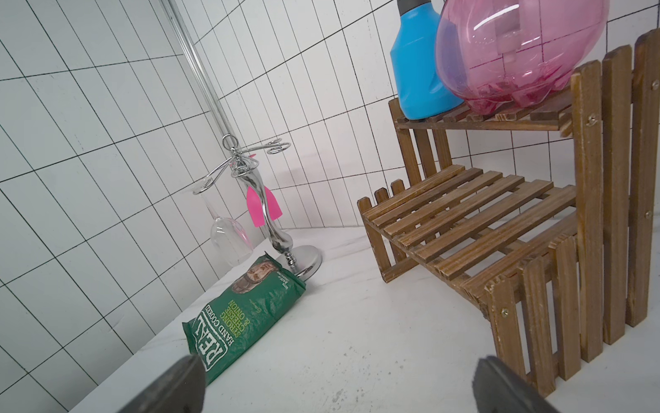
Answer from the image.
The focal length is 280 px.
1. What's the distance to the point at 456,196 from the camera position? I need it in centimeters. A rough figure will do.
Approx. 43 cm
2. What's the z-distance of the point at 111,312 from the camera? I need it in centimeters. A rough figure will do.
Approx. 71 cm
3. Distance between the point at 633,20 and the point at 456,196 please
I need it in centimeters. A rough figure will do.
Approx. 34 cm
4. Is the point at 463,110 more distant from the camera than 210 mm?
Yes
